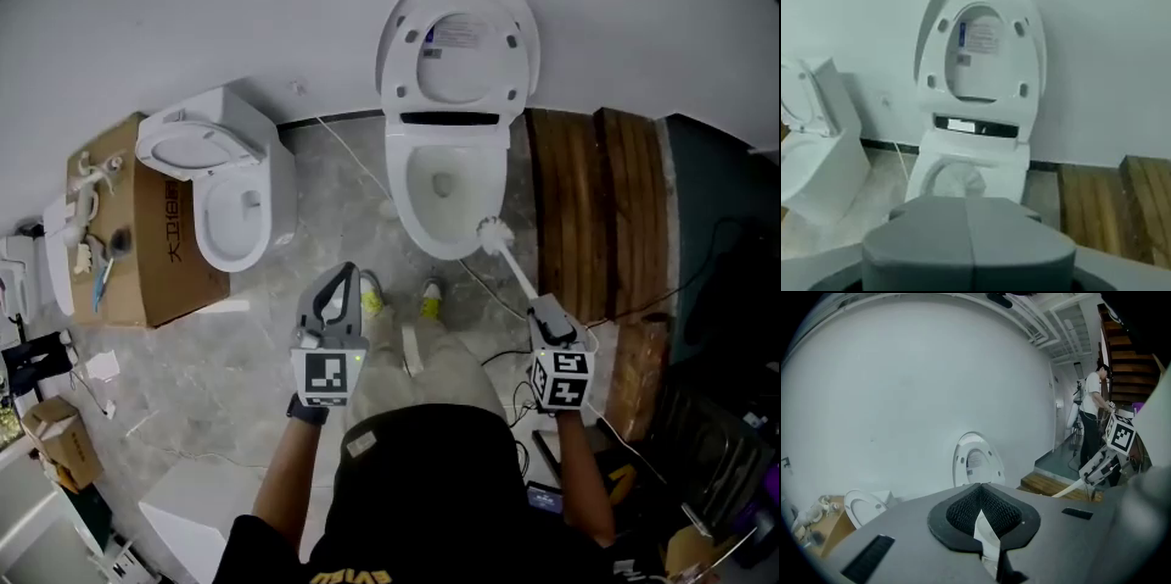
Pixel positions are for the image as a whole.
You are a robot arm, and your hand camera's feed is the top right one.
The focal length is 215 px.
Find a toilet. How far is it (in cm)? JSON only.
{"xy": [971, 145], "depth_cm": 78.3}
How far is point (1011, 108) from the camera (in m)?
0.66
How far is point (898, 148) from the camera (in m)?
1.34
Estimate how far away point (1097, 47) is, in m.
0.67
